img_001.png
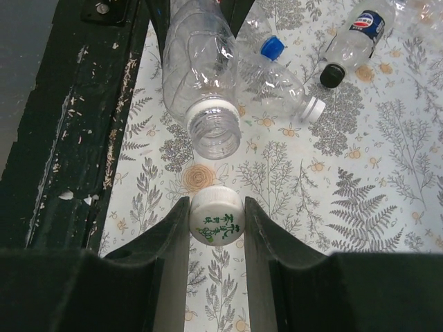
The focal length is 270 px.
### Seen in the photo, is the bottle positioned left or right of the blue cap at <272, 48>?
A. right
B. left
A

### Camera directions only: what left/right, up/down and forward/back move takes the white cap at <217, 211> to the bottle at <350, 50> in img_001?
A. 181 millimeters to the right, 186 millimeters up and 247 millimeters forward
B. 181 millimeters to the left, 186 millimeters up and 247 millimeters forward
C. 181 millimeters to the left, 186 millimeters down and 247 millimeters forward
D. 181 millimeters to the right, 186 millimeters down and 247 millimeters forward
A

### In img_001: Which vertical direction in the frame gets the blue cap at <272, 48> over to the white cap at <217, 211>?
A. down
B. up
A

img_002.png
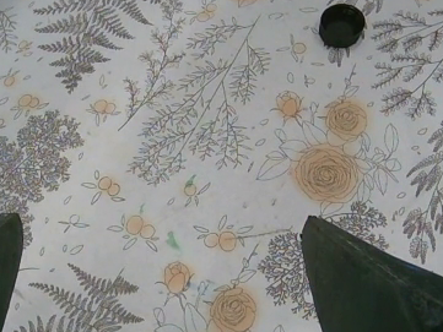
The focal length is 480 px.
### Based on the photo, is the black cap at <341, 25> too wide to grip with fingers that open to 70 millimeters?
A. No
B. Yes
A

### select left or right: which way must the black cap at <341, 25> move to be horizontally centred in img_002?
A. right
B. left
B

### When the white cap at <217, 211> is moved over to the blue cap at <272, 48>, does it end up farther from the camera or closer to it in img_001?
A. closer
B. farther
B

